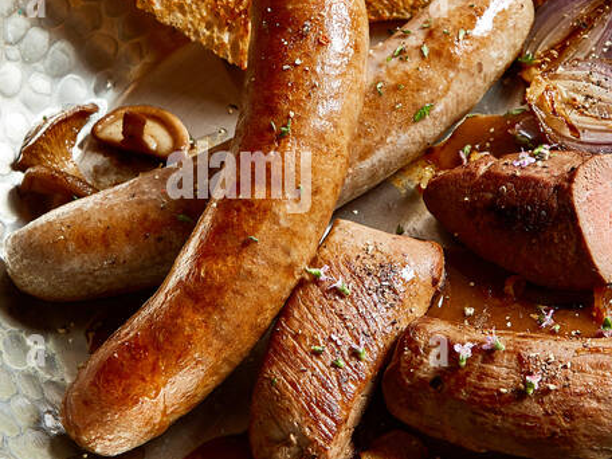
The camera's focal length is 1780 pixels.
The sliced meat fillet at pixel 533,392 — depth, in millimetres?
455 mm
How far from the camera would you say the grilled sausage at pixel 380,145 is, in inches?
20.1 in
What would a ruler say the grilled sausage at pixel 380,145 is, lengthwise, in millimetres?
166 mm
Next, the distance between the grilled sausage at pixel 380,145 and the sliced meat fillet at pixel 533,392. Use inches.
3.7 in
